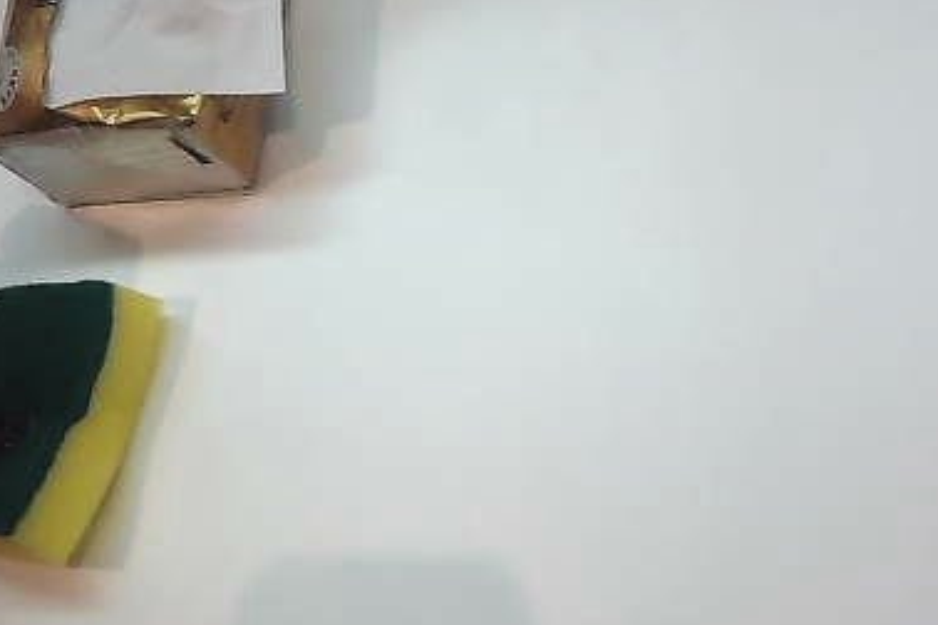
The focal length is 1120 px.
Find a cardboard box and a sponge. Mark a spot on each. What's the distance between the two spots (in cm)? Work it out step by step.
Cardboard box: at (187, 142), depth ≈ 39.8 cm
Sponge: at (70, 350), depth ≈ 41.5 cm
Gap across the image ≈ 8.6 cm
Depth gap = 41.5 - 39.8 = 1.7 cm
Distance = √(gap across the image² + depth gap²) = √(8.6² + 1.7²) = 8.8 cm
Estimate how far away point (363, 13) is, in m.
0.425
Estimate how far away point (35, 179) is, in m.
0.451
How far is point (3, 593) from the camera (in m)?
0.437
